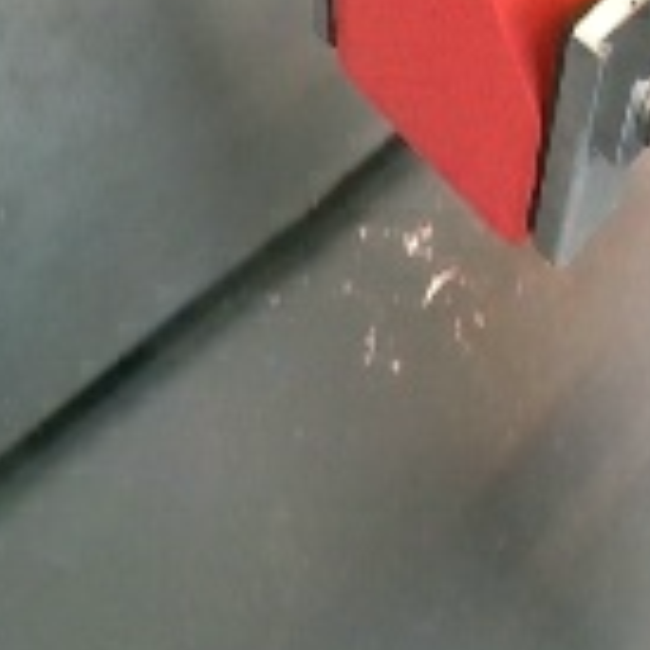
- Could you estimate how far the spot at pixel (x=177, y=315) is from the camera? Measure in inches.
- Somewhere near 9.0 in.
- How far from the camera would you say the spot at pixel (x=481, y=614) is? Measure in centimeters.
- Roughly 18.3 cm from the viewpoint.
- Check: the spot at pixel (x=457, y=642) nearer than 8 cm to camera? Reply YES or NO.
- NO
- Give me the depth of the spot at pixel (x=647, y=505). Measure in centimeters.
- Maybe 18.9 cm.
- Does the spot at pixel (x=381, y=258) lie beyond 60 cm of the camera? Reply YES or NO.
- NO
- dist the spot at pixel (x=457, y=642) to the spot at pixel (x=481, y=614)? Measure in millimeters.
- ~8 mm
